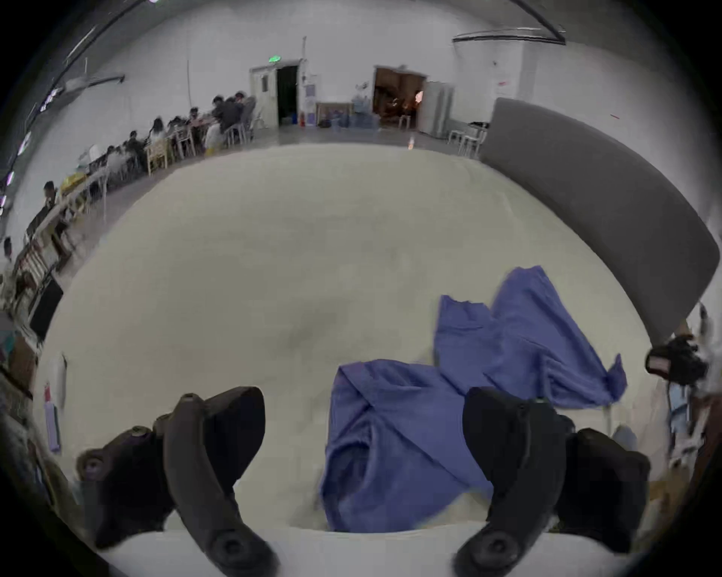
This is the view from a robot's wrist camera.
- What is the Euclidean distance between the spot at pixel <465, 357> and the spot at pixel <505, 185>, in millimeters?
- Straight line: 1035 mm.
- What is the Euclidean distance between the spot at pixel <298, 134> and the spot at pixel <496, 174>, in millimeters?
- Straight line: 4698 mm.
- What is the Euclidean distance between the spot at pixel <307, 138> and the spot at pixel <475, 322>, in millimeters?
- Straight line: 4716 mm.
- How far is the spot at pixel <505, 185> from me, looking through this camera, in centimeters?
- The depth is 83.7 cm.
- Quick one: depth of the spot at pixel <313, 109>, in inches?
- 174.9 in or so.
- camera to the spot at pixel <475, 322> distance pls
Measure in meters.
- 0.283 m from the camera.
